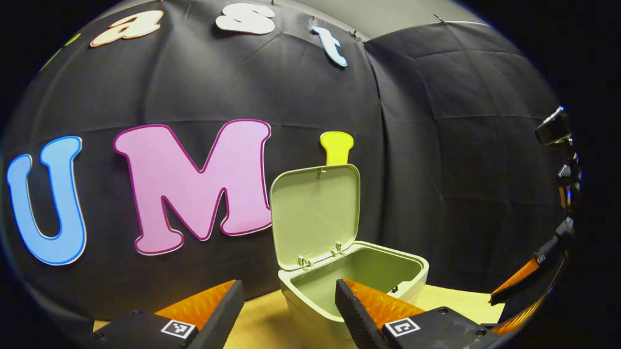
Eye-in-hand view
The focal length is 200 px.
- Is it the case that the point at <295, 52> lies farther from the camera than the point at <292, 236>? Reply YES or NO.
- YES.
- Let me know the depth of the point at <176, 290>. No need to be exact.
- The depth is 26 centimeters.
- Who is nearer to the camera, the point at <197, 311> or the point at <371, 204>?
- It's the point at <197, 311>.
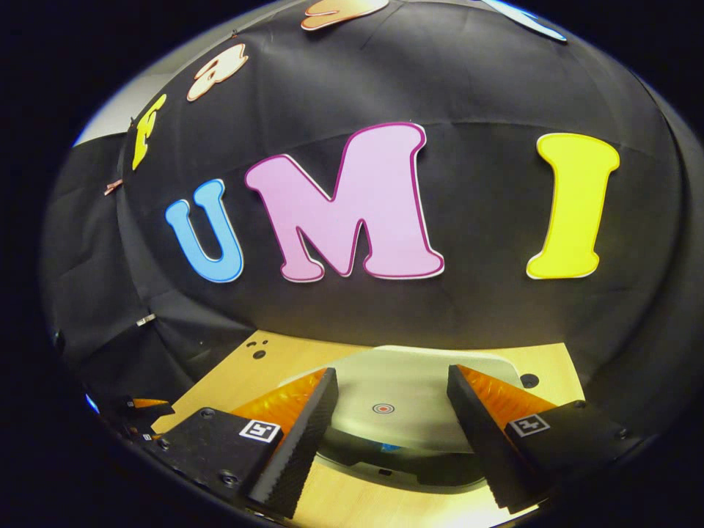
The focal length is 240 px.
- Let me know the depth of the point at <303, 135>. No need to be exact.
- The depth is 34 centimeters.
- Who is nearer to the camera, the point at <420, 231> or the point at <369, 132>?
- It's the point at <369, 132>.
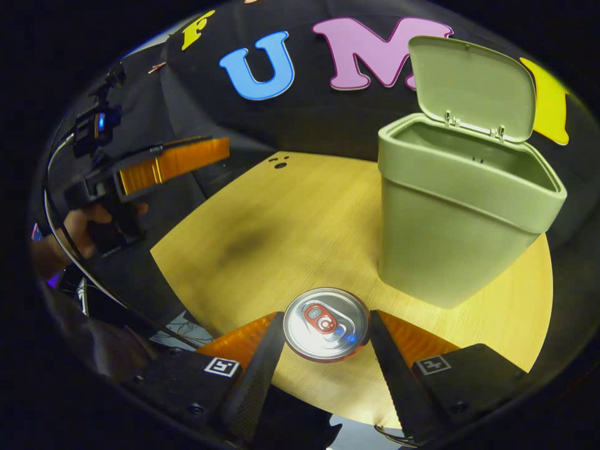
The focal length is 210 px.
- Let me know the depth of the point at <417, 162>. No need to be exact.
- The depth is 14 centimeters.
